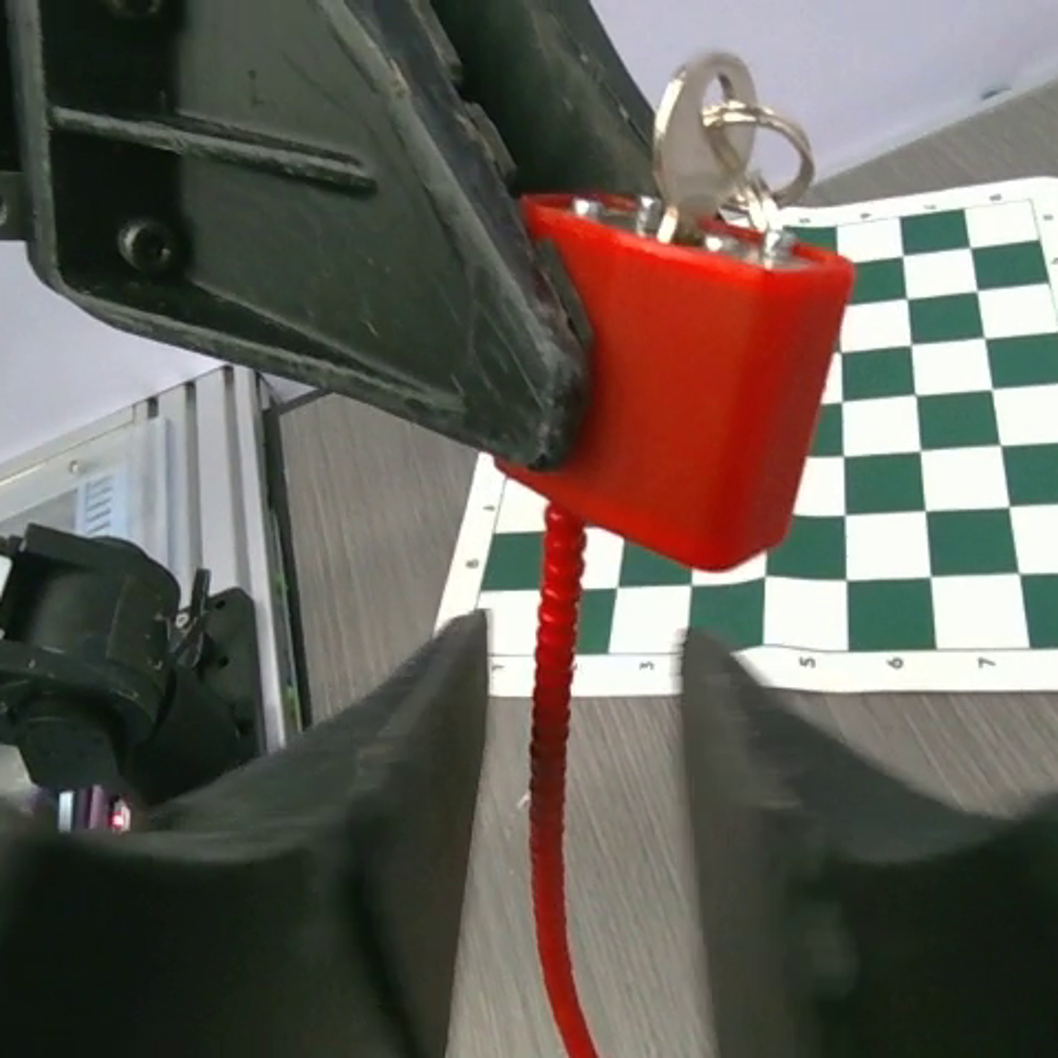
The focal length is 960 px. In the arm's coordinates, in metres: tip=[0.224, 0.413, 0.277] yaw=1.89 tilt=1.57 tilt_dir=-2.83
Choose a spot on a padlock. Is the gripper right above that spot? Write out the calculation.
Padlock: pixel (715, 307)
Spot straight below the gripper: (574, 639)
Offset right in the image ≈ 0.033 m
Offset up in the image ≈ -0.013 m (measured parallel to the ground, though from here the point appears above the landing spot)
Image right, in the arm's axes = (cos(yaw), sin(yaw)) = (cos(1.89), sin(1.89)) = (-0.314, 0.949)
Image up, in the arm's axes = (-sin(yaw), cos(yaw)) = (-0.949, -0.314)
Move = offset right * image right + offset up * image up = 0.033 * (-0.314, 0.949) + (-0.013) * (-0.949, -0.314) = (0.002, 0.035) m
Target = tip + move = (0.224, 0.413) + (0.002, 0.035) = (0.226, 0.448) m
Distance to move = sqrt(0.002^2 + 0.035^2) = 0.035 m
Lined up (within 0.02 m)? 0.035 >= 0.02, so no
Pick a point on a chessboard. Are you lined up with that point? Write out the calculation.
Chessboard: pixel (962, 574)
Spot straight below the gripper: (574, 639)
Offset right in the image ≈ 0.107 m
Offset up in the image ≈ 0.174 m
Image right, in the arm's axes = (cos(yaw), sin(yaw)) = (cos(1.89), sin(1.89)) = (-0.314, 0.949)
Image up, in the arm's axes = (-sin(yaw), cos(yaw)) = (-0.949, -0.314)
Move = offset right * image right + offset up * image up = 0.107 * (-0.314, 0.949) + 0.174 * (-0.949, -0.314) = (-0.199, 0.047) m
Target = tip + move = (0.224, 0.413) + (-0.199, 0.047) = (0.025, 0.460) m
Distance to move = sqrt((-0.199)^2 + 0.047^2) = 0.204 m
Lined up (within 0.02 m)? 0.204 >= 0.02, so no
